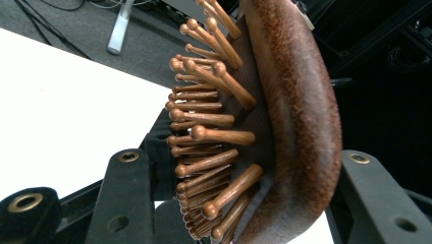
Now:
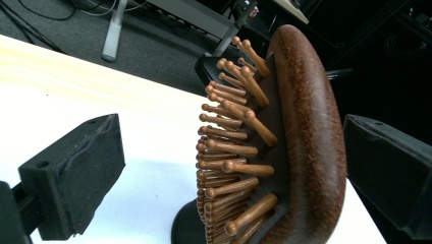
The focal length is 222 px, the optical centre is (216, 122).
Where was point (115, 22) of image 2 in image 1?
[123, 16]
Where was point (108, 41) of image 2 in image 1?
[114, 34]
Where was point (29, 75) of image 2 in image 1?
[25, 69]
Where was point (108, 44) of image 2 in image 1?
[114, 37]
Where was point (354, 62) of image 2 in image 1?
[356, 71]
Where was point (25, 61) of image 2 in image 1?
[24, 55]
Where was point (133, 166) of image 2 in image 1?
hidden
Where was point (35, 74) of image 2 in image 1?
[31, 68]
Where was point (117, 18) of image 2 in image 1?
[125, 12]
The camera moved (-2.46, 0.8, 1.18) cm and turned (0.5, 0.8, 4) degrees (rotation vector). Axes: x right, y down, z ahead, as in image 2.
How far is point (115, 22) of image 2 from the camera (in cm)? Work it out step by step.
Match in image 1: (123, 16)
Lens distortion: small
Without the rotation = (123, 16) rotated by (-0.5, -0.8, -4) degrees = (113, 25)
Parallax in y = 25 − 22 = 3 px, too small to triangulate
Estimated depth ≈ 140.4 cm
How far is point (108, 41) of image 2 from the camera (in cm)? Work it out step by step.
Match in image 1: (114, 34)
Lens distortion: small
Without the rotation = (114, 34) rotated by (-0.5, -0.8, -4) degrees = (105, 43)
Parallax in x = 105 − 108 = -3 px, too small to triangulate
Estimated depth ≈ 128.0 cm
